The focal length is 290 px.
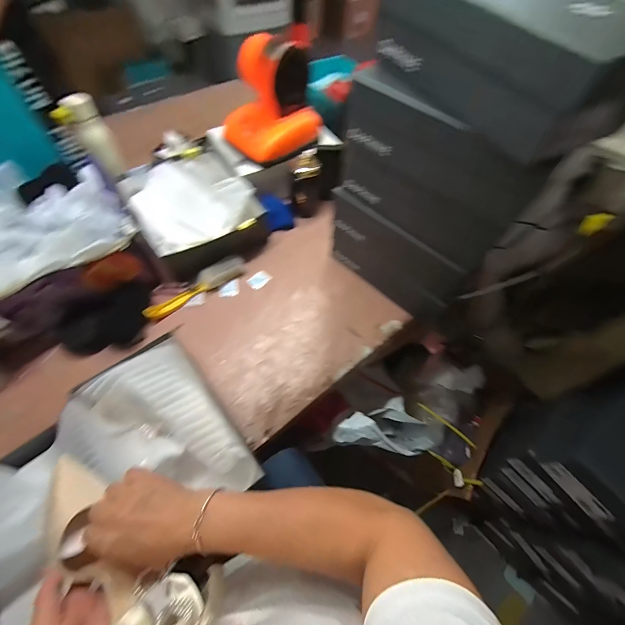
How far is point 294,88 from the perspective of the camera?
694 millimetres

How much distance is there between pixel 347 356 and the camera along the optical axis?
60.7 centimetres

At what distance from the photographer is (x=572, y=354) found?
0.616 meters

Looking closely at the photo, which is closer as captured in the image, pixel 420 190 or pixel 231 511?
pixel 231 511

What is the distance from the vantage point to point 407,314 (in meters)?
0.665

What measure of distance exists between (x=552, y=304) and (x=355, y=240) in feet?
1.489

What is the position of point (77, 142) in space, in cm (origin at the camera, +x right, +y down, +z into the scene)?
(-50.1, -36.3, 62.3)

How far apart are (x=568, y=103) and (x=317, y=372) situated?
497 millimetres

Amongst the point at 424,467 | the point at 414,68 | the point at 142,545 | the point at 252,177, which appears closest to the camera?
the point at 142,545

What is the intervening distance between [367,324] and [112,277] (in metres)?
0.533

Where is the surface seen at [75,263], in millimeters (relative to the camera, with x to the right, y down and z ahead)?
(-414, -86, 510)

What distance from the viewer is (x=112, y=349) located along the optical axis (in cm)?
59.1

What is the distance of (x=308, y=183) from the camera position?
0.747m

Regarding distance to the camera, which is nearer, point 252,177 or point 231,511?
point 231,511

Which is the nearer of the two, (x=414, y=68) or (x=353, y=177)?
(x=414, y=68)

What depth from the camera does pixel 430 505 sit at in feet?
2.735

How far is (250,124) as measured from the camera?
697mm

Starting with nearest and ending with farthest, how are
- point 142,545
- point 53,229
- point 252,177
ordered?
point 142,545, point 53,229, point 252,177

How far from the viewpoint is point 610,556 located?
518 millimetres

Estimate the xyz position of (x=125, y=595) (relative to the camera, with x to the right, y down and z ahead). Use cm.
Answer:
(-19.1, 28.8, 29.8)

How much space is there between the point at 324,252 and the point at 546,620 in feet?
4.260

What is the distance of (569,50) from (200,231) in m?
0.695

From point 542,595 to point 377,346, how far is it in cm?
103.7
